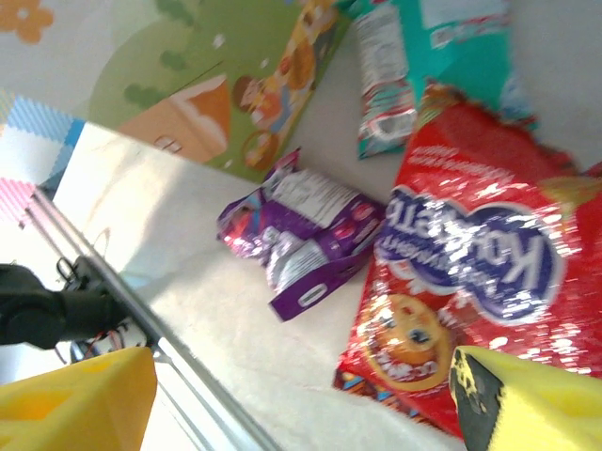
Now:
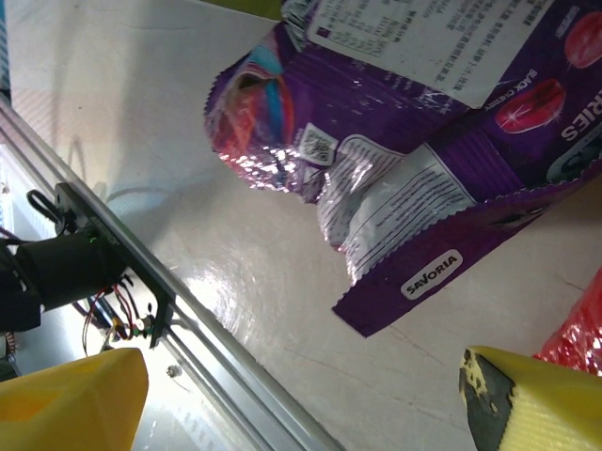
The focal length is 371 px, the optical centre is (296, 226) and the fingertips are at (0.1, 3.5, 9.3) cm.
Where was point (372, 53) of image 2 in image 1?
[294, 205]
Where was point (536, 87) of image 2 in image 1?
[345, 223]
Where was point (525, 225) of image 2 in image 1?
[347, 278]
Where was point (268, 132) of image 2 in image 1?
[251, 229]
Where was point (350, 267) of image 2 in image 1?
[279, 290]
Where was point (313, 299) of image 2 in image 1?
[257, 328]
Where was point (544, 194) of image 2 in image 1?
[352, 260]
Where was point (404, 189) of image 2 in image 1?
[304, 257]
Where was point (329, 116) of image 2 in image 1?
[277, 224]
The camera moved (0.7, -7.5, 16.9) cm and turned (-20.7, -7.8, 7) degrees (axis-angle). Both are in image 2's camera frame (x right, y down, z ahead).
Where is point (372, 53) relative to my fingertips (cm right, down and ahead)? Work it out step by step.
In image 1: (294, 205)
Lens distortion: small, but the shift is too small to rely on once the turn is undone
Depth ≈ 10.7 cm
Right of the camera = (x - centre x) × depth / focal length = (372 - 296) × 10.7 / 371 = 2.2 cm
Down from the camera = (y - centre y) × depth / focal length = (53 - 226) × 10.7 / 371 = -5.0 cm
From the fingertips = (right, down, depth) - fingertips = (2.2, -5.0, 10.7) - (0.1, 3.5, 9.3) = (2.1, -8.5, 1.4) cm
Is that point where the fingertips would close? no
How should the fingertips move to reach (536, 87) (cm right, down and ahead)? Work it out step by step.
In image 1: (345, 223)
Lens distortion: small
Without the rotation = (345, 223) rotated by (20.7, 7.8, -7) degrees = (394, 70)
Disparity in x = 394 - 536 = -142 px
Pixels from centre = 394 - 296 = 98 px
Depth = (focal length × move right - pixels from centre × move ahead) / disparity = (371 × 0.7 - 98 × 16.9) / (-142) = (259.7 - 1656.2) / (-142) = -1396.5 / (-142) = 9.8 cm
Right of the camera = (x - centre x) × depth / focal length = (536 - 296) × 9.8 / 371 = 6.3 cm
Down from the camera = (y - centre y) × depth / focal length = (87 - 226) × 9.8 / 371 = -3.7 cm
From the fingertips = (right, down, depth) - fingertips = (6.3, -3.7, 9.8) - (0.1, 3.5, 9.3) = (6.2, -7.2, 0.5) cm
Is that point where the fingertips would close? no
